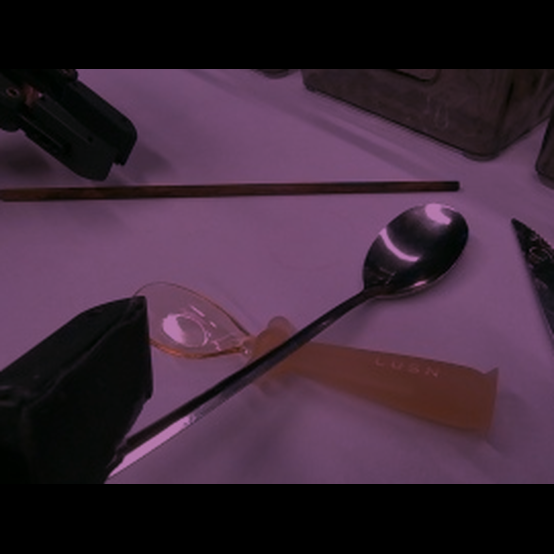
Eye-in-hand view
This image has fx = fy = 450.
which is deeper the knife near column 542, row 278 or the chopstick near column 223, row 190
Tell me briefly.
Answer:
I'd go with the chopstick.
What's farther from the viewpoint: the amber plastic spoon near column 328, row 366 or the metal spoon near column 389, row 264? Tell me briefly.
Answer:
Looks like the metal spoon.
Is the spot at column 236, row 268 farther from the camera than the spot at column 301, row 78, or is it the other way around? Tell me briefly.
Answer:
The spot at column 301, row 78 sits farther back.
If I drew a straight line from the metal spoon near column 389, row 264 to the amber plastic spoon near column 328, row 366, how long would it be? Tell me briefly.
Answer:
Best guess: 0.053 meters.
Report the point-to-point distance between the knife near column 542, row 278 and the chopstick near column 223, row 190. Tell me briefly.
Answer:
Around 0.154 meters.
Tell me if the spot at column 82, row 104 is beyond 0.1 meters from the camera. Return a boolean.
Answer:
true
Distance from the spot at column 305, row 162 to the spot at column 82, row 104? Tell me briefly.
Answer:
That's roughly 0.117 meters.
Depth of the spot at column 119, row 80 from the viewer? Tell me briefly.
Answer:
Depth: 0.366 meters.
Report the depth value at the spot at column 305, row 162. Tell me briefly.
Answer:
It's roughly 0.242 meters from the lens.
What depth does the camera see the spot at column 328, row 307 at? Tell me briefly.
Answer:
0.171 meters or so.
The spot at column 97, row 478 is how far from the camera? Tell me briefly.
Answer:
The spot at column 97, row 478 sits about 0.068 meters away.
